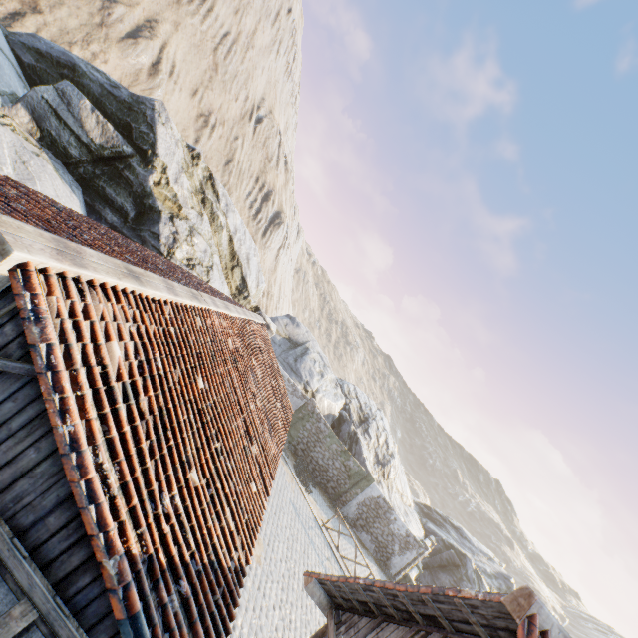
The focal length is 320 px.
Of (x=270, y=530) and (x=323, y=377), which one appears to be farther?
(x=323, y=377)

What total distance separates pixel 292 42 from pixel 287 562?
80.6 m

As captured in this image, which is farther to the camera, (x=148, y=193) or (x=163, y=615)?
(x=148, y=193)

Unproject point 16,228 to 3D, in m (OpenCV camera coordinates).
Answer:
(-2.45, -0.73, 2.59)

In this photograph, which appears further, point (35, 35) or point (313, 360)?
point (313, 360)

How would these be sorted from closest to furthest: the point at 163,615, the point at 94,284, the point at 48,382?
1. the point at 48,382
2. the point at 163,615
3. the point at 94,284

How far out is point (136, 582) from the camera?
103 inches

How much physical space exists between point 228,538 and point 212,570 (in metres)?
0.65

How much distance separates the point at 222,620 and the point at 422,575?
32.7 meters

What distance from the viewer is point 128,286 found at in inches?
152

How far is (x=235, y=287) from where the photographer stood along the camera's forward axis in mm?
19875

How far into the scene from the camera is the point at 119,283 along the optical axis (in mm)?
3670

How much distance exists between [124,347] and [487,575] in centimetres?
4079

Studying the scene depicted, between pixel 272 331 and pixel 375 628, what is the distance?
18455 millimetres

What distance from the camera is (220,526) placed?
4.34 m

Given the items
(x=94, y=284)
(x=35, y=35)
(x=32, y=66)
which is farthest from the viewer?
(x=35, y=35)

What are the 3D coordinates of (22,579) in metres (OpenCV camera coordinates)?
(-2.24, 1.97, 2.41)

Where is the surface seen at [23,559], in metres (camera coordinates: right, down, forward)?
(-2.25, 1.83, 2.43)

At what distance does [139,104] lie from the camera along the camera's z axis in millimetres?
14969

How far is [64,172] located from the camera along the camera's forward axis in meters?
13.0

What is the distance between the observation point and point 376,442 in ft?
100.0

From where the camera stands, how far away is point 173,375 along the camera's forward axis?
14.2 ft

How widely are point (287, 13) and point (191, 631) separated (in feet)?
263
